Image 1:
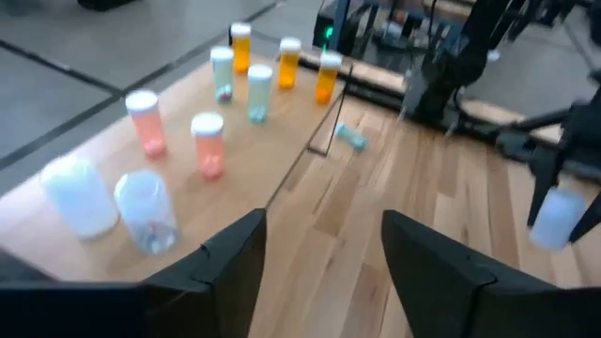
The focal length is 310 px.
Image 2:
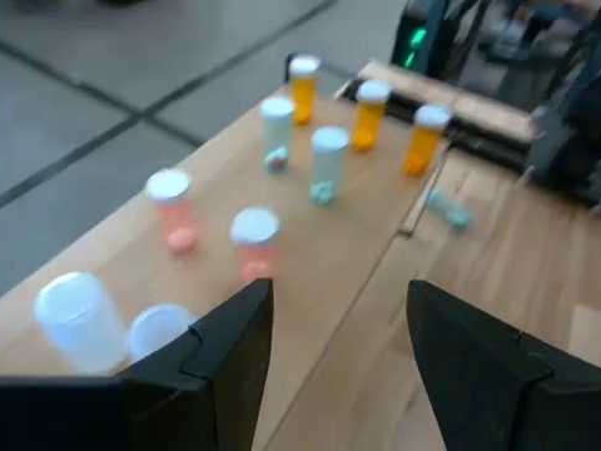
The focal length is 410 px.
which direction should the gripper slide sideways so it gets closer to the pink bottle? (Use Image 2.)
left
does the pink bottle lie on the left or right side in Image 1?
left
